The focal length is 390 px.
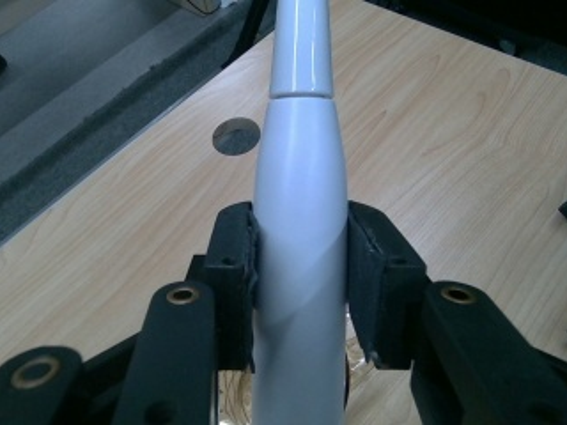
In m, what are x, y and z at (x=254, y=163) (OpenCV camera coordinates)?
(-0.029, -0.047, 0.368)

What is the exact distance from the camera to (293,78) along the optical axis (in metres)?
0.09

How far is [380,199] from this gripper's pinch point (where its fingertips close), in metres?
0.24

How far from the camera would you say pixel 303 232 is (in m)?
0.09

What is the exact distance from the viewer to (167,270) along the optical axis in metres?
0.32

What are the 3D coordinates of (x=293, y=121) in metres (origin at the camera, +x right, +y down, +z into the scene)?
(0.002, -0.021, 0.090)

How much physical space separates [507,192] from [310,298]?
0.30 metres

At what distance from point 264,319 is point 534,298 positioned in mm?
266

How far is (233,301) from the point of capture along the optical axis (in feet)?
0.25

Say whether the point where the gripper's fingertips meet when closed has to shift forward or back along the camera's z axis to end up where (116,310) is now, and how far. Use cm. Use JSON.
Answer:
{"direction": "forward", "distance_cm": 19.2}

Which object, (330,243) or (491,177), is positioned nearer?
(330,243)

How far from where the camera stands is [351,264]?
0.10m

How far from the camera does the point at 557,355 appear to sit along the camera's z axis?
26.5cm

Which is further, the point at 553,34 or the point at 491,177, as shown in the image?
the point at 553,34

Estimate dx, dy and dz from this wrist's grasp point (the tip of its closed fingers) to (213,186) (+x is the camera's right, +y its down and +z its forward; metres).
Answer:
(-0.068, -0.032, 0.245)

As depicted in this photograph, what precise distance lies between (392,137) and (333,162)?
0.968ft

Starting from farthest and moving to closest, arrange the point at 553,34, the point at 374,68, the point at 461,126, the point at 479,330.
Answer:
the point at 553,34, the point at 374,68, the point at 461,126, the point at 479,330

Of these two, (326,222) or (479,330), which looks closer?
(479,330)

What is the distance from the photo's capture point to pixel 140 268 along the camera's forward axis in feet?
1.06

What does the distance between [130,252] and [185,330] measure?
0.973ft

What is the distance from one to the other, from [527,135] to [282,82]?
1.119ft

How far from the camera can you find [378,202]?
1.094ft

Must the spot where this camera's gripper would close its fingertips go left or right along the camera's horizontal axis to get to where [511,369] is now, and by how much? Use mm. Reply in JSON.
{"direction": "right", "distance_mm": 29}

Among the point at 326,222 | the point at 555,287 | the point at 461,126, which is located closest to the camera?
the point at 326,222

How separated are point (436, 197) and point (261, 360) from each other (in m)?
0.28

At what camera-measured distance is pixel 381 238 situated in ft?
0.28

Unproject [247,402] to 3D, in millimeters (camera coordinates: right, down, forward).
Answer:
(-25, 127, 254)
